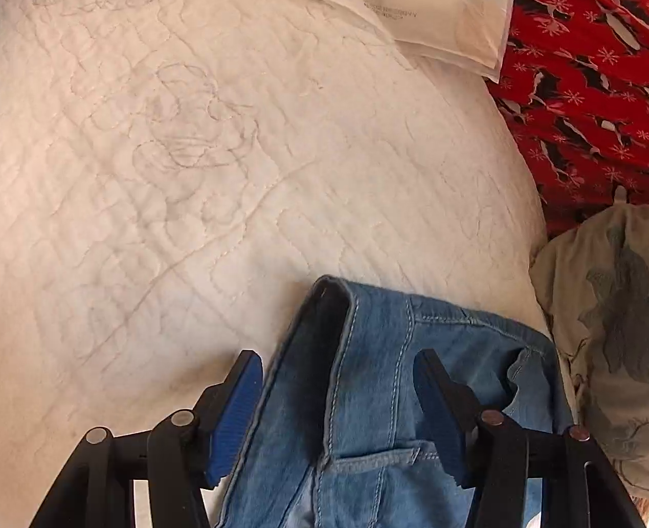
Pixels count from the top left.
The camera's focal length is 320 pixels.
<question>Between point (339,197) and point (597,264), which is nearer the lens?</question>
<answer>point (339,197)</answer>
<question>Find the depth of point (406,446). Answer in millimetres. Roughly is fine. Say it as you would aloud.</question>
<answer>one hundred thirty-eight millimetres</answer>
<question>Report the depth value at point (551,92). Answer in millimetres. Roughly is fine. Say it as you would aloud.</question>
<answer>one hundred ninety-two millimetres</answer>
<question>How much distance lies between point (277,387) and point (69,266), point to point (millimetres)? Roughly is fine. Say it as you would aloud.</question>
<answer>one hundred millimetres</answer>
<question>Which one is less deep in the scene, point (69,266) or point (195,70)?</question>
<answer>point (69,266)</answer>
